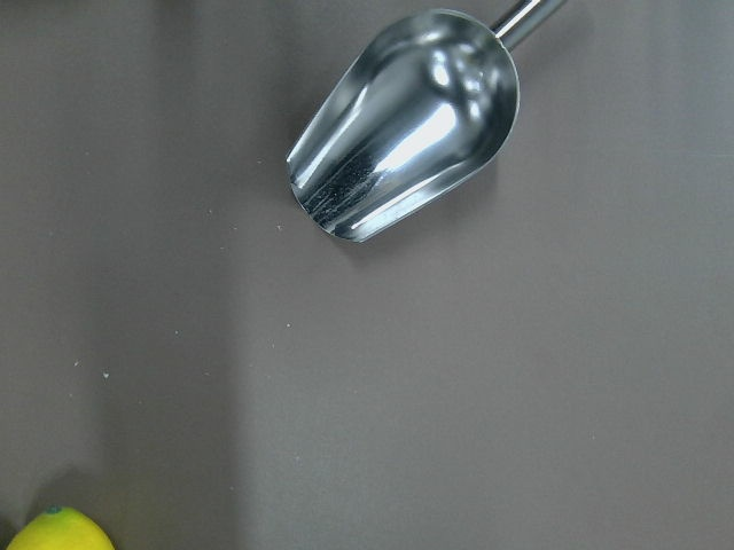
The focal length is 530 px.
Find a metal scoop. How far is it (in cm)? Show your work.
Position in the image: (407, 119)
Opposite edges: (360, 54), (496, 153)
Apparent size = sqrt((496 - 360)^2 + (153 - 54)^2) = 168 px
Actual size: about 9.8 cm
Distance = focal length * actual size / apparent size = 530 * 9.8 / 168 = 30.9 cm
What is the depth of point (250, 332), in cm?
33.9
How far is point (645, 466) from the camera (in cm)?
36.0
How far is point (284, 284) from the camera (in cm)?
34.0
